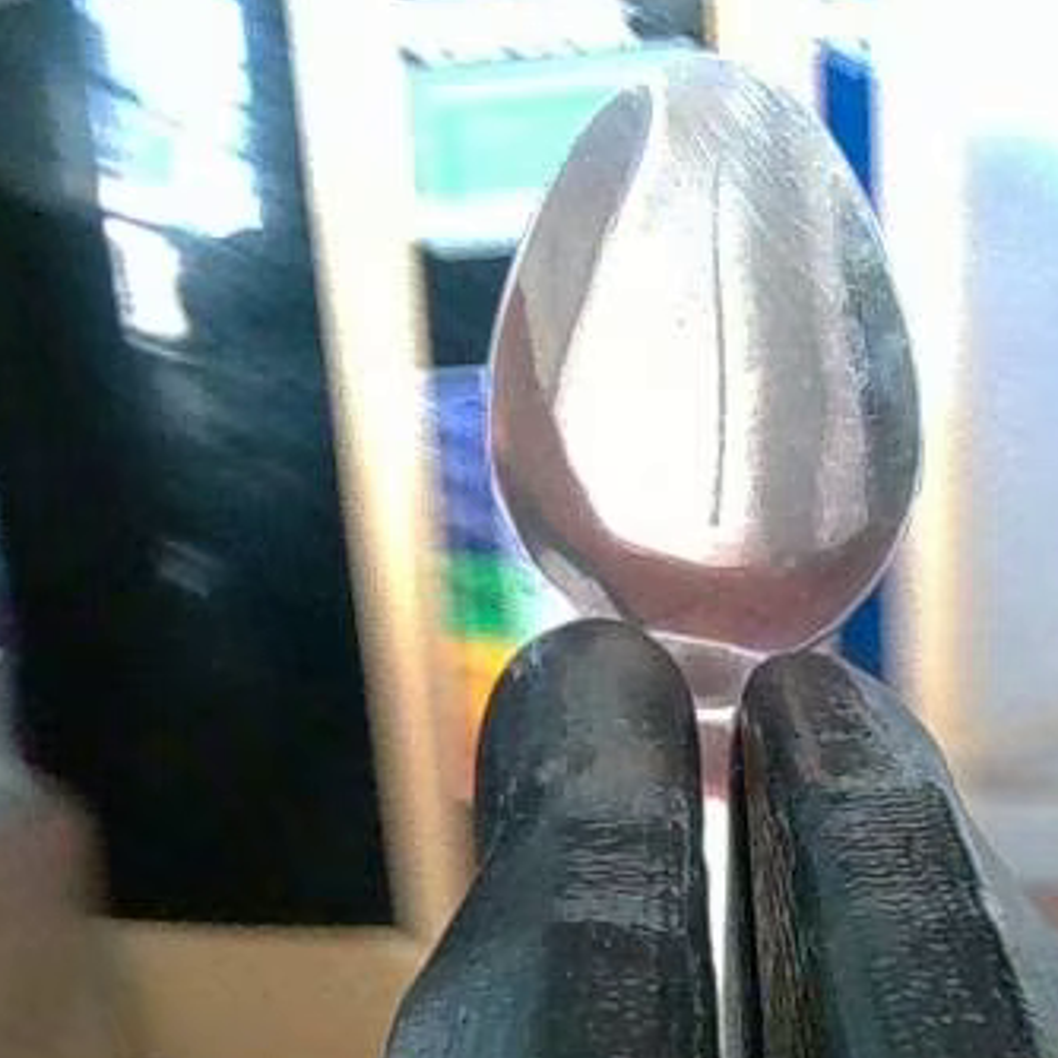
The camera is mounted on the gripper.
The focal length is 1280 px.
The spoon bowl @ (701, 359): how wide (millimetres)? About 45 millimetres across.
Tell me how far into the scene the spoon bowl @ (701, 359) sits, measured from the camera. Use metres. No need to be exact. 0.11 metres.
